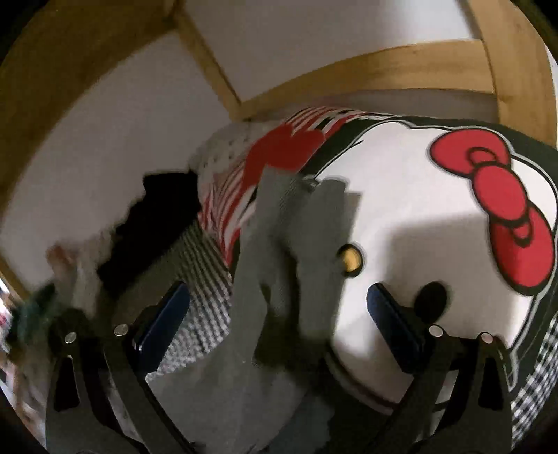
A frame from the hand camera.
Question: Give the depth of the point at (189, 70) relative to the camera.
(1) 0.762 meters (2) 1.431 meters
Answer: (1) 0.762 meters

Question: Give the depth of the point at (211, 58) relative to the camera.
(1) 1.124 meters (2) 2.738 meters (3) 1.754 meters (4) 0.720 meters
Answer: (4) 0.720 meters

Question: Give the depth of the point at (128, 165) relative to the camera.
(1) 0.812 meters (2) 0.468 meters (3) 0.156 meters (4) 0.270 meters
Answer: (1) 0.812 meters

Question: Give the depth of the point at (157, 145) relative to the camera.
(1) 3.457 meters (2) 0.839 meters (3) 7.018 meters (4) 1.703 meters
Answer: (2) 0.839 meters

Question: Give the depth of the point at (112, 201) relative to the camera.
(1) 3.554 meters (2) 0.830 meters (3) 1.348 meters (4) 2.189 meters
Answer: (2) 0.830 meters

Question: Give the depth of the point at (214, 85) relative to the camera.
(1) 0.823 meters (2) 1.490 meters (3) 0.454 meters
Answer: (1) 0.823 meters

